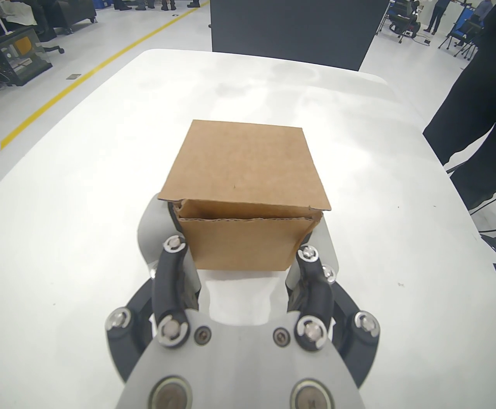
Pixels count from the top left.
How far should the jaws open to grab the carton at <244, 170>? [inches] The carton at <244, 170> is roughly 3.2 in across.
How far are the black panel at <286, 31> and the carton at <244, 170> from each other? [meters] As the crow flies, the black panel at <286, 31> to the carton at <244, 170> is 1.055 m.
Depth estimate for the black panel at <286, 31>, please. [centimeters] From where the picture was taken, the black panel at <286, 31> is about 78.8 cm away.
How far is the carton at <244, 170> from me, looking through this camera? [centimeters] The distance from the camera to the carton at <244, 170> is 9.8 cm.
